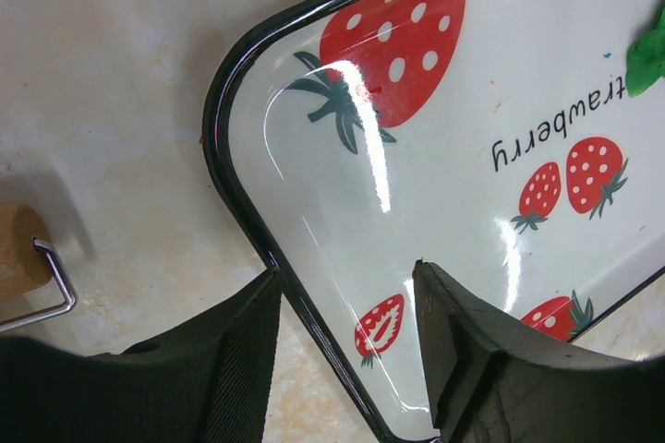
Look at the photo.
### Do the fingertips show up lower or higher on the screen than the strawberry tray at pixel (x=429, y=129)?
lower

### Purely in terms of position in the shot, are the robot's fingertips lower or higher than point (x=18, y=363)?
higher

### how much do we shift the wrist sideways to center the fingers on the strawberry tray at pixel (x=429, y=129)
right 3 centimeters

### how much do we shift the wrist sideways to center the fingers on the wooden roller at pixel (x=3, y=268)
left 10 centimeters

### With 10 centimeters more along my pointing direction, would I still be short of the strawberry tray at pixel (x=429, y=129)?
no

